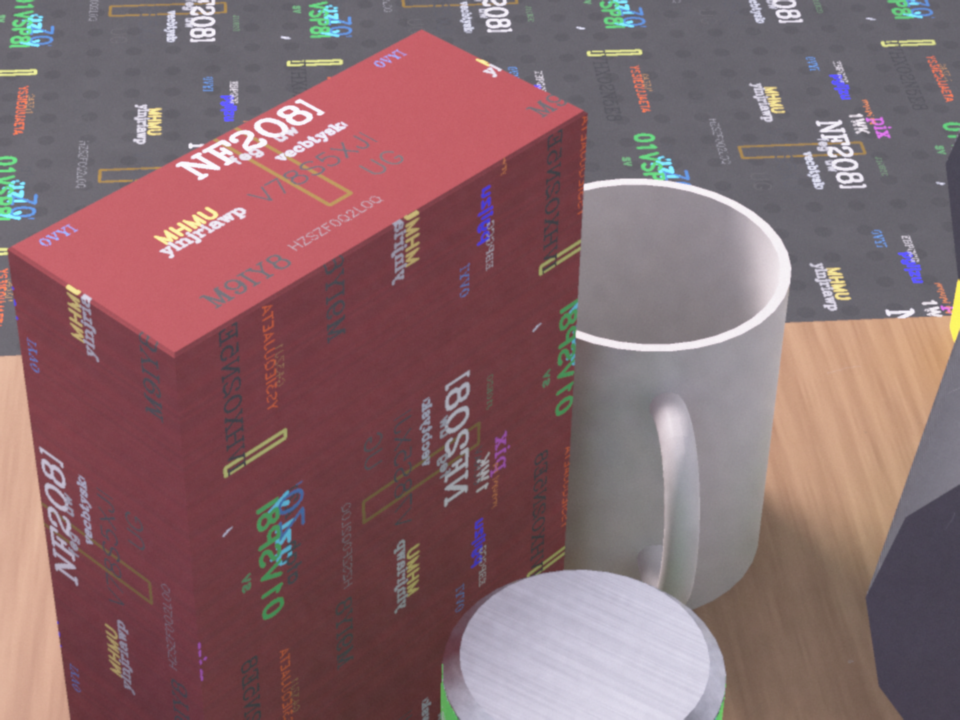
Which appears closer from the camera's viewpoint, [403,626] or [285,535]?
[285,535]

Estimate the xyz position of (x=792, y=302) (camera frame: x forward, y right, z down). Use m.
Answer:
(2.432, 0.322, -0.059)

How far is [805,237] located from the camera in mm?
2522

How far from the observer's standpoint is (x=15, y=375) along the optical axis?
2.683 feet

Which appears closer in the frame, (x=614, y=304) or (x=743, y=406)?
(x=743, y=406)

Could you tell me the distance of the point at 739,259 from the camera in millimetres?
728

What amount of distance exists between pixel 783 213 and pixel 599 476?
6.212ft

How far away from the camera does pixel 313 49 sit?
2.807 meters

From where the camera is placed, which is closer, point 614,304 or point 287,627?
point 287,627

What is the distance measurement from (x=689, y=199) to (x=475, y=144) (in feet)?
0.512

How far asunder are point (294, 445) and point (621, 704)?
0.101 metres

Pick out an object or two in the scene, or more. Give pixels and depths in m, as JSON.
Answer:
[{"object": "mug", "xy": [673, 393], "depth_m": 0.674}]

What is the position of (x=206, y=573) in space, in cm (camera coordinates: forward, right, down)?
(56.5, -6.5, 5.1)

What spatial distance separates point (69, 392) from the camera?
562 mm

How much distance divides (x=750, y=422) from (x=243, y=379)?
0.680ft

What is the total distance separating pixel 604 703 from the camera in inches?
21.11

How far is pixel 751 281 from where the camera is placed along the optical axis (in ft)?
2.382

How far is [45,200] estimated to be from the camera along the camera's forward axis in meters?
2.553
